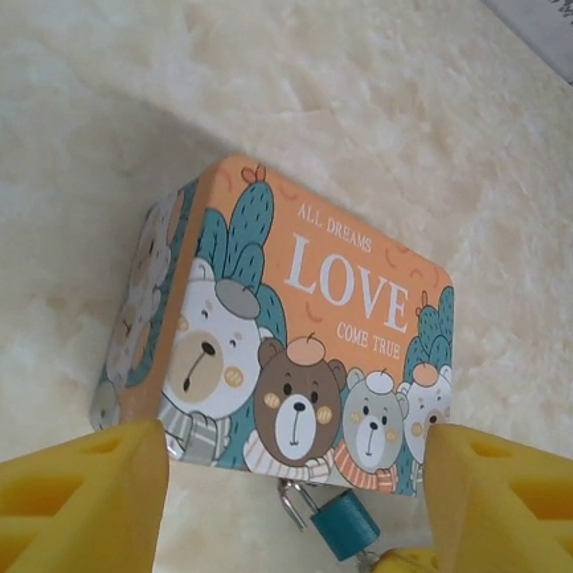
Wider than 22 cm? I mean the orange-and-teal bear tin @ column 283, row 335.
No

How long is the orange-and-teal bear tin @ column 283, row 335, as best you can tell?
18.2 cm

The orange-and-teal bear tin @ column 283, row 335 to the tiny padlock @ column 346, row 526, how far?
10.0 cm

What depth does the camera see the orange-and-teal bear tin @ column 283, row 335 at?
22.5 cm

